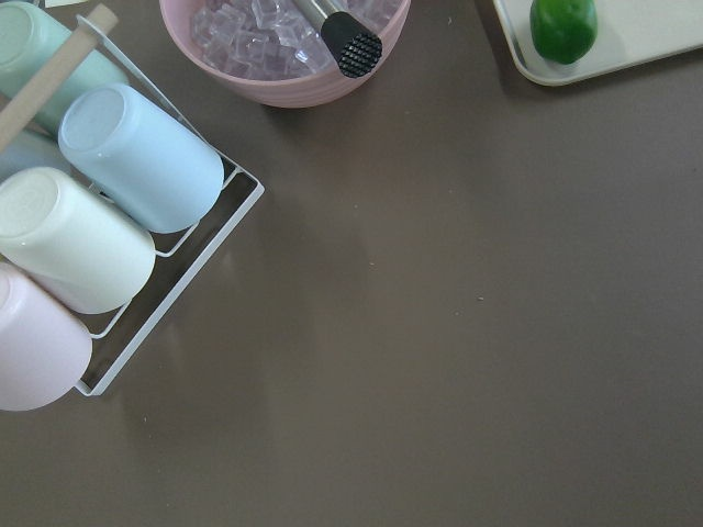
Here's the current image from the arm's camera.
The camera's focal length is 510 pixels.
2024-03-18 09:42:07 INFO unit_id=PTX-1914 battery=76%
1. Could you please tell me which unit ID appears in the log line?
PTX-1914
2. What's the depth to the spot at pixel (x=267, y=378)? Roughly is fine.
0.41 metres
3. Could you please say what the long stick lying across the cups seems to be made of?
It seems to be made of light-colored wood.
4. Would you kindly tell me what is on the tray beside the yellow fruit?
The fruit on the tray is actually green, and nothing else can be seen on the visible part of the tray.
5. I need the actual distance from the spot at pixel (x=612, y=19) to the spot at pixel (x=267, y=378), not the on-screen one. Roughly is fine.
0.42 metres
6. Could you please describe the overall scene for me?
A mostly empty grayish-brown surface is seen from above, with several items along the top and left edges. On the left, pastel cups rest upside down on a white rack, and at the top there is a pink bowl of clear ice-like cubes holding a tool with a black textured end. A green lime-like fruit sits on a pale tray in the top right corner.
